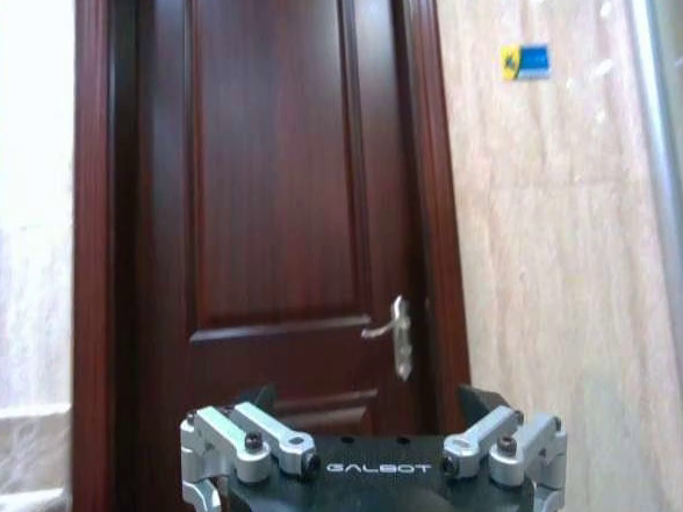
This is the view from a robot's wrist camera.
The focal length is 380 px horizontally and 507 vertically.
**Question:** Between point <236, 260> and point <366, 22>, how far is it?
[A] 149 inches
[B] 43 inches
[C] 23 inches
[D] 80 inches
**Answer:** C

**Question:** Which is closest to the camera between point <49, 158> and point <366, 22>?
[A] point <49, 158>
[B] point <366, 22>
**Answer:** A

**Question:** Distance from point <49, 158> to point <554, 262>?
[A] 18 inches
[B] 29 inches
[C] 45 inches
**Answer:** C

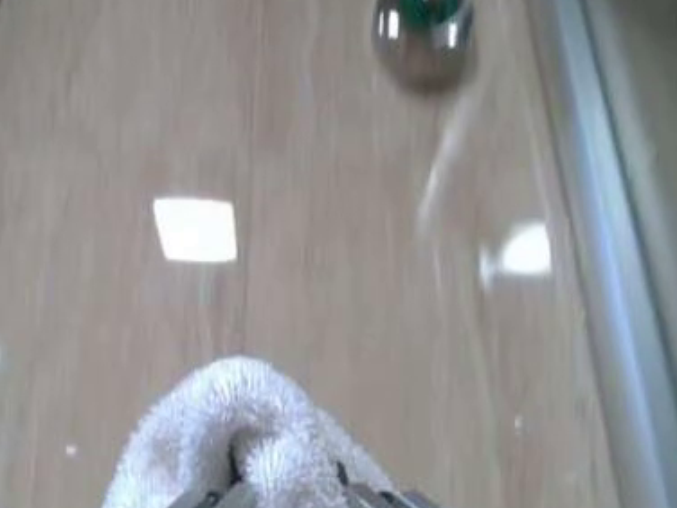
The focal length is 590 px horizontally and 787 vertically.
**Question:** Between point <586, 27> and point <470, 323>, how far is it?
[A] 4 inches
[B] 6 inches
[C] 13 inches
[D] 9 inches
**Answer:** D

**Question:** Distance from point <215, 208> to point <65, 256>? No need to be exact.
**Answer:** 5 inches

